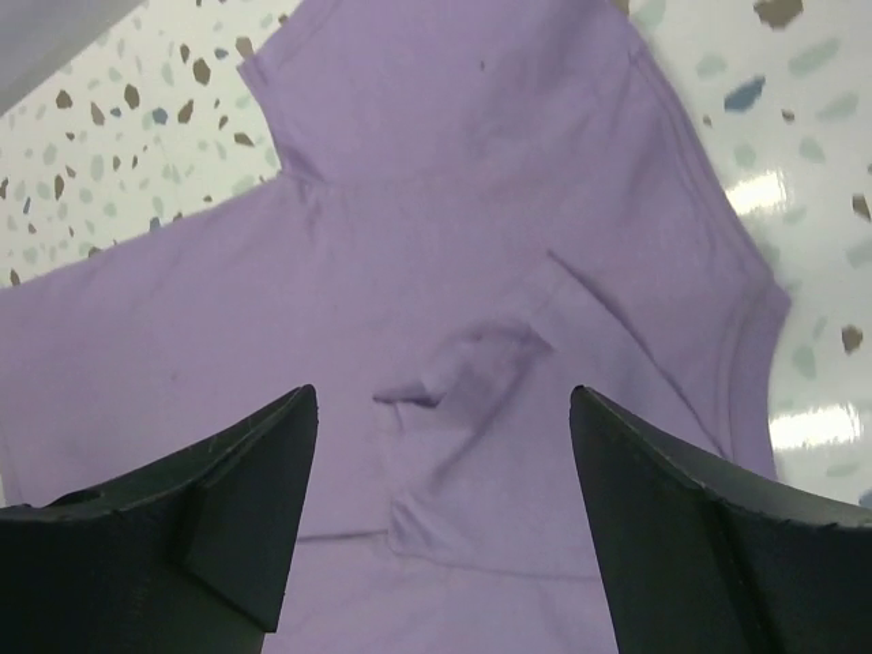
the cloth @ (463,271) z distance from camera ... 12.5 inches.
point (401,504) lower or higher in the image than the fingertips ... Lower.
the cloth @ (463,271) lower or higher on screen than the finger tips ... Higher.
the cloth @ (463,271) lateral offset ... 0.4 inches to the right.
